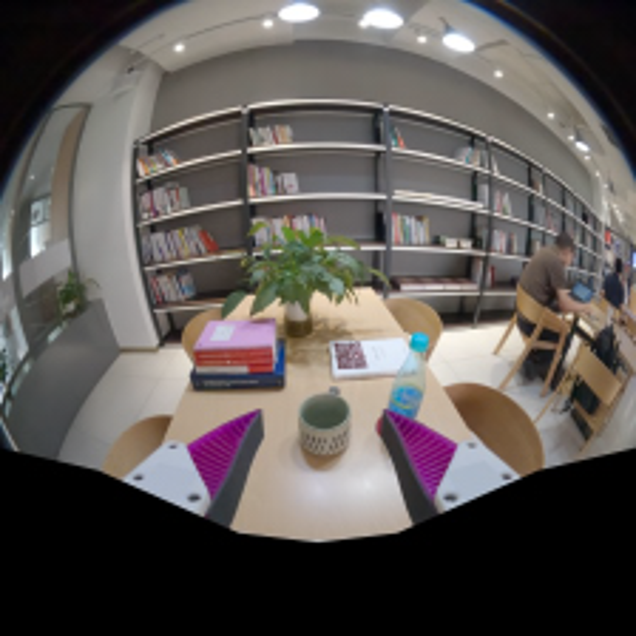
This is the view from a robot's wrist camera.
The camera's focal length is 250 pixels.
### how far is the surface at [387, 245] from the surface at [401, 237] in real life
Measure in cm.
23

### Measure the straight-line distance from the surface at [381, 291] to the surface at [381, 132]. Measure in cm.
145

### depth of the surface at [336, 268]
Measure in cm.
73

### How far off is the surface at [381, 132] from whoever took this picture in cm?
163

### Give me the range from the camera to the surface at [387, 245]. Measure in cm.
185

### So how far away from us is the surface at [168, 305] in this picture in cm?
206

